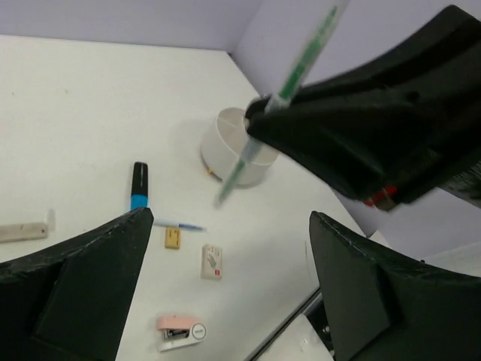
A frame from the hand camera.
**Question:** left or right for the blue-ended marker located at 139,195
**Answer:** Left

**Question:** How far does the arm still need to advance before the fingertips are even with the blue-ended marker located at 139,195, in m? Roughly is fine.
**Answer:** Roughly 0.21 meters

